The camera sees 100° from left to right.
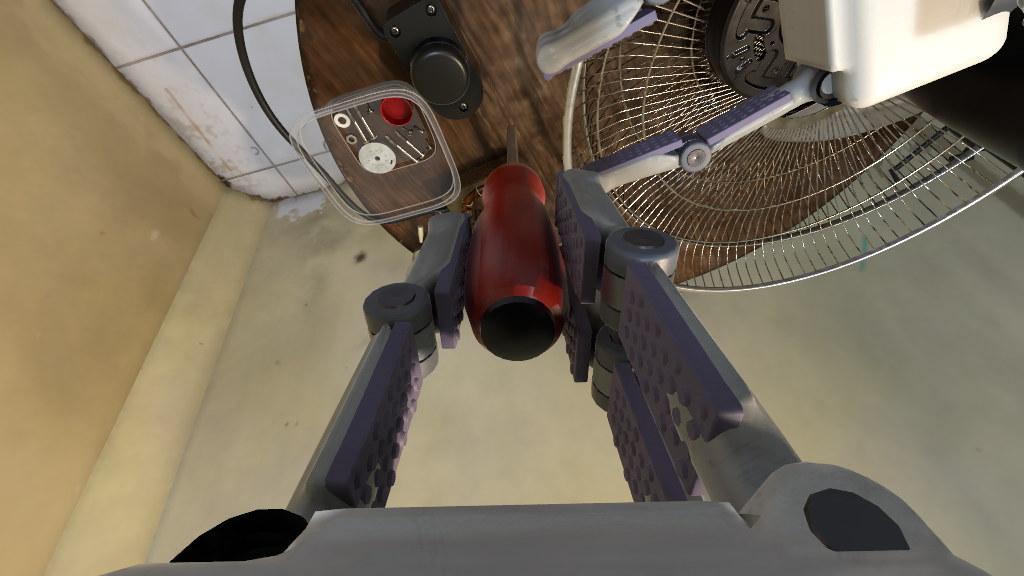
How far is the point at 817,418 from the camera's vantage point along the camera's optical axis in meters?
0.58

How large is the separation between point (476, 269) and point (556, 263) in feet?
0.07

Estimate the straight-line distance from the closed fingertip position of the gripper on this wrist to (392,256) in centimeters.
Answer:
87.6

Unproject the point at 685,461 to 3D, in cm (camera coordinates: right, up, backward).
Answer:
(2.5, -2.5, -6.2)

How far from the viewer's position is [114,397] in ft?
2.46

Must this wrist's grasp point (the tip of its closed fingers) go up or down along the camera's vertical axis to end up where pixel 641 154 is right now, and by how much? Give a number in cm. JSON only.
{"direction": "up", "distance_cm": 5.7}

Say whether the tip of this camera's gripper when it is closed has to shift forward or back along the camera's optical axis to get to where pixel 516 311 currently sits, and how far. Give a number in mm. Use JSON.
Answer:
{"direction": "back", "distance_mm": 33}

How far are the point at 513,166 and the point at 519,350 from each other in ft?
0.31

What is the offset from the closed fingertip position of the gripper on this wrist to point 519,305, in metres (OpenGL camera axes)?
(0.001, -0.012, 0.033)

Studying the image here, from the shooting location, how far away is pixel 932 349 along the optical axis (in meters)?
0.60

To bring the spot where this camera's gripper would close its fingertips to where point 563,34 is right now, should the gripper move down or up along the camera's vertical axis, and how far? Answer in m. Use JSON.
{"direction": "up", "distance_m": 0.093}

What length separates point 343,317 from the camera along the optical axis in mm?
884

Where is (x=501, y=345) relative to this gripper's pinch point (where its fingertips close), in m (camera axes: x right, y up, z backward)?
(-0.003, -0.021, 0.029)

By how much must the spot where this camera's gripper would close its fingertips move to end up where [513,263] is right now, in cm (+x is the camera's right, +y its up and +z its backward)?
(0.0, -0.2, 2.7)

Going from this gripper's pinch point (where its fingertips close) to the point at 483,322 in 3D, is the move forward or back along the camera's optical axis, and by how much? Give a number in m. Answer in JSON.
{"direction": "back", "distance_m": 0.031}

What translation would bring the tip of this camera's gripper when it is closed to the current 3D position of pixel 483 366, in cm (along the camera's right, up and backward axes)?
(-5.0, -14.4, -61.3)

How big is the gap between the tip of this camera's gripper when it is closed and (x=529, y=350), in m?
0.04

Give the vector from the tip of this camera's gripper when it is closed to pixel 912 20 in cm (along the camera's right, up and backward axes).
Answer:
(14.7, 9.0, -2.8)

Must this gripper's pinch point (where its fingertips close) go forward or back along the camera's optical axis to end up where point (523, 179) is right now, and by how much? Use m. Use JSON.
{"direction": "forward", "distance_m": 0.034}

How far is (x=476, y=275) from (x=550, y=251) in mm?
21
